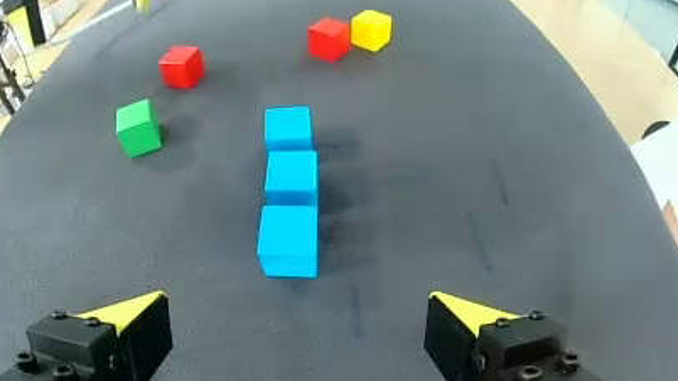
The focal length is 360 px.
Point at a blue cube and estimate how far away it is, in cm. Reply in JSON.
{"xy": [287, 226], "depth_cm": 18.4}
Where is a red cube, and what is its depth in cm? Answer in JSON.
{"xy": [182, 66], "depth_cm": 29.7}
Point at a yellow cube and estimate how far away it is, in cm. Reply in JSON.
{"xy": [373, 26], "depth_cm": 32.6}
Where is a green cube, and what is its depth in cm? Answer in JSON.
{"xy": [137, 118], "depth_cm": 24.9}
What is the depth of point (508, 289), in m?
0.182
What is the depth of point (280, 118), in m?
0.238
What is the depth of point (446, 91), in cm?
29.9
